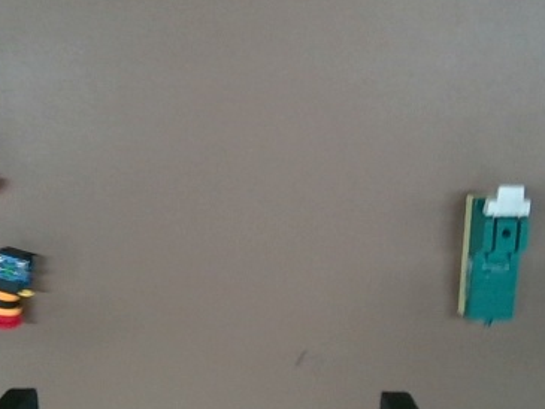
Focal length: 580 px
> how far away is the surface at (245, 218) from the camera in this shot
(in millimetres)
576mm
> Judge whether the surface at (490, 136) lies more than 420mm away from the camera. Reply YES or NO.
YES
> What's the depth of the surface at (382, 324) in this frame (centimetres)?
59.7cm
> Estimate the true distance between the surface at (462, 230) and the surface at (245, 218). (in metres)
0.217m
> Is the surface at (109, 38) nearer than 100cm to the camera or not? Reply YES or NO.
YES
